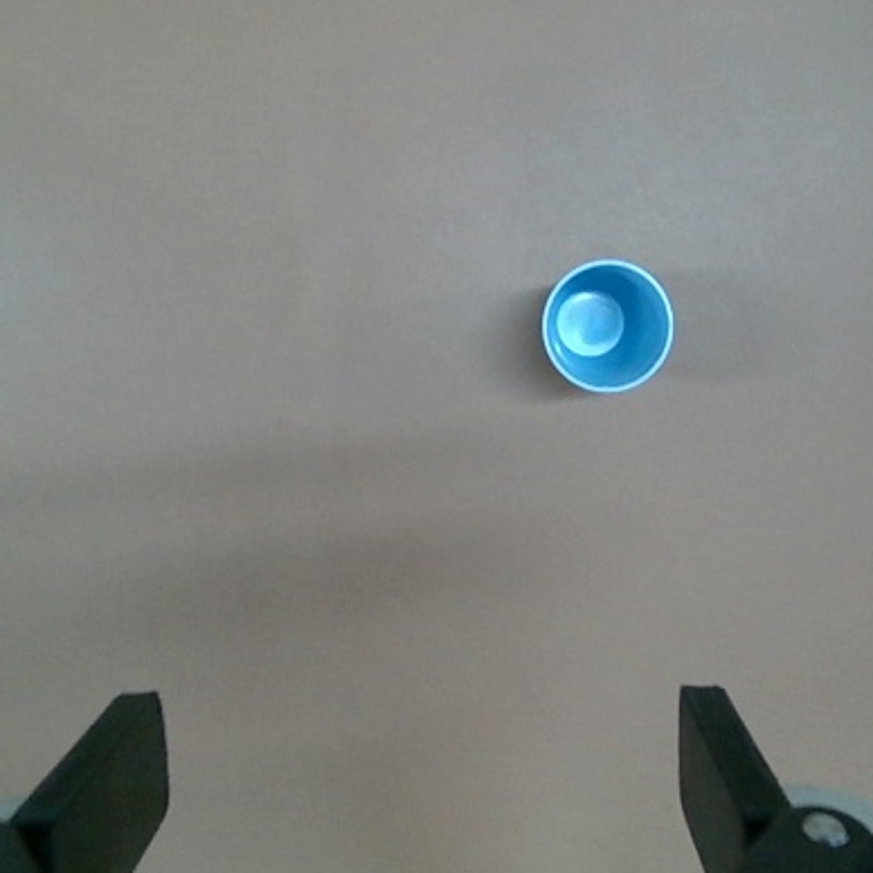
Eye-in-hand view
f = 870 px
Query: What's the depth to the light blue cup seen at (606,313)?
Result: 62.2 centimetres.
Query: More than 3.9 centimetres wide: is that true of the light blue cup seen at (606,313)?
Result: Yes
